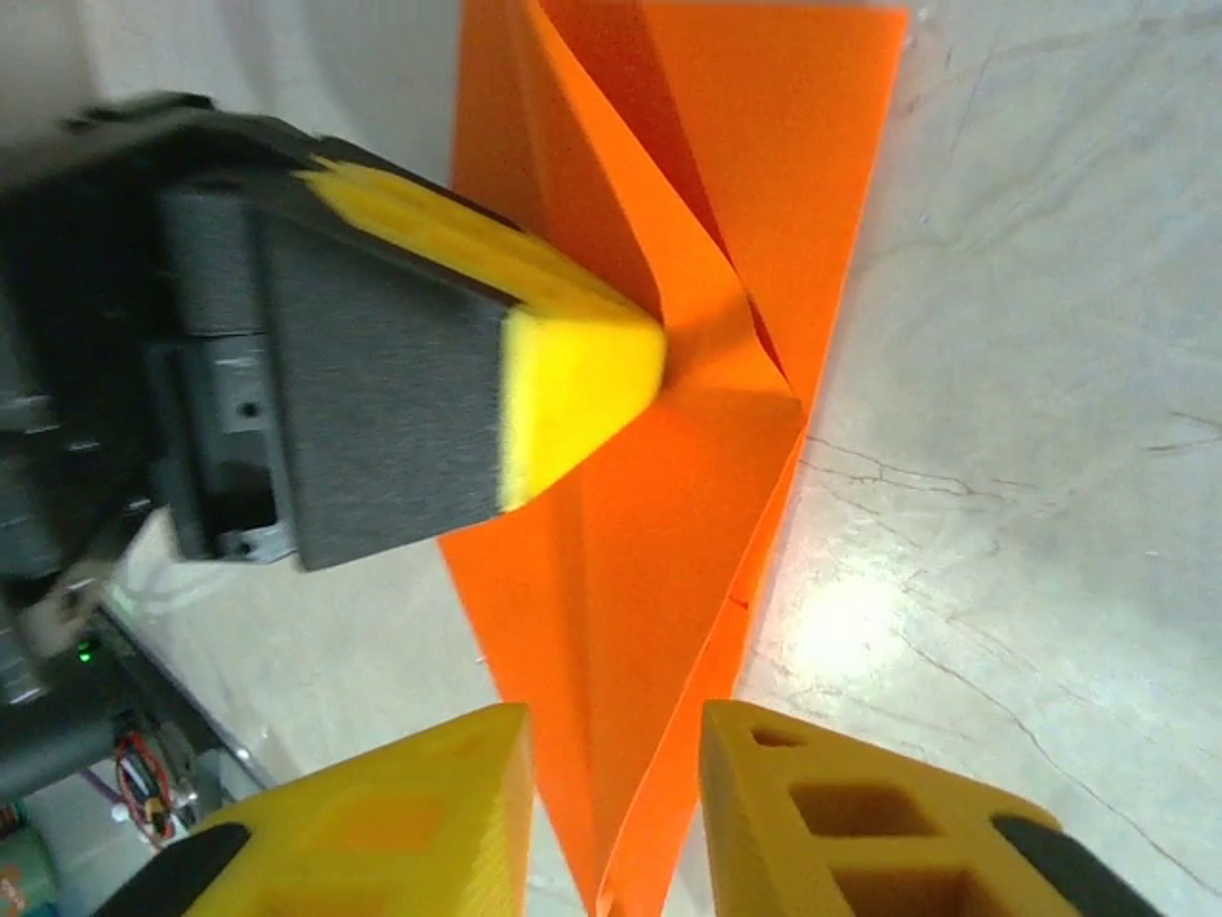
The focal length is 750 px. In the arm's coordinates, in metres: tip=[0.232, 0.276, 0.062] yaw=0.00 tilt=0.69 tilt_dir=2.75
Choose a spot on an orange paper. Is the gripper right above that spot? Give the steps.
Orange paper: at (684, 144)
Spot straight below the gripper: (794, 605)
Gap right in the image ≈ -0.020 m
Gap up in the image ≈ 0.079 m
Image right, in the arm's axes = (cos(yaw), sin(yaw)) = (cos(0.00), sin(0.00)) = (1.000, 0.000)
Image up, in the arm's axes = (-sin(yaw), cos(yaw)) = (0.000, 1.000)
Move = gap right * image right + gap up * image up = -0.020 * (1.000, 0.000) + 0.079 * (0.000, 1.000) = (-0.020, 0.079) m
New position = tip + move = (0.232, 0.276) + (-0.020, 0.079) = (0.212, 0.355) m
Distance to move = sqrt((-0.020)^2 + 0.079^2) = 0.081 m
Lined up (within 0.02 m)? 0.081 >= 0.02, so no
